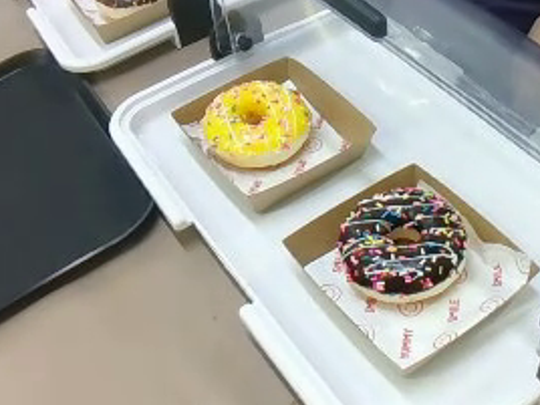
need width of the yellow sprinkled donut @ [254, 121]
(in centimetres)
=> 9.5 centimetres
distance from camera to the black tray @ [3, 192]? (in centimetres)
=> 62.9 centimetres
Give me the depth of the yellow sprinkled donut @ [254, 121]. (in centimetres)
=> 63.6 centimetres
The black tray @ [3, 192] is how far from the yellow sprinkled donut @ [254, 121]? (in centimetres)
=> 25.4 centimetres
